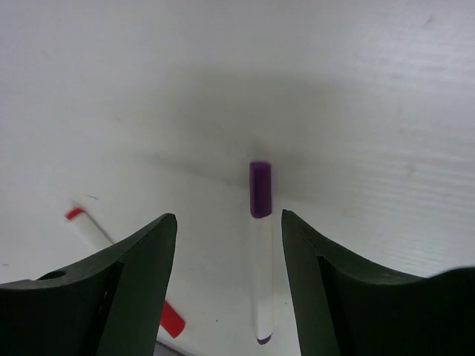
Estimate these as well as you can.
[request] Does the photo show a purple cap? True or false?
[reply] True
